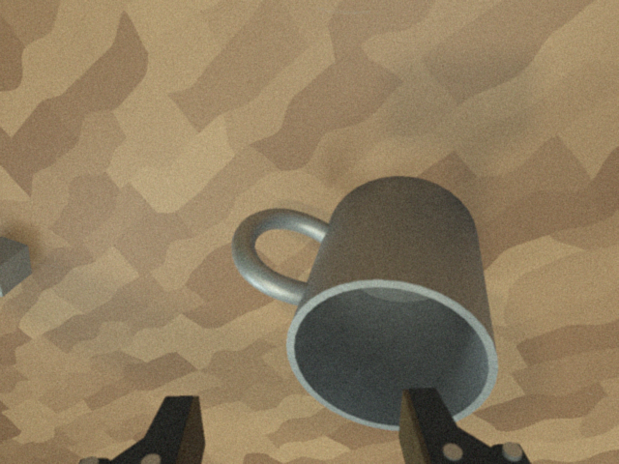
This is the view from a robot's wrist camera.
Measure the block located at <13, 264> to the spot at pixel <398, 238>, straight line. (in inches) 10.0
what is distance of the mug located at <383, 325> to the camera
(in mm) 238
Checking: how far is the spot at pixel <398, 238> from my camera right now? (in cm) 17.2
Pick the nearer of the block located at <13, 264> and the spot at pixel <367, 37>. spot at pixel <367, 37>
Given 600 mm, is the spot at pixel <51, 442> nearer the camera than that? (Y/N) Y
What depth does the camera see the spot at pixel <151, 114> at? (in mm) 232
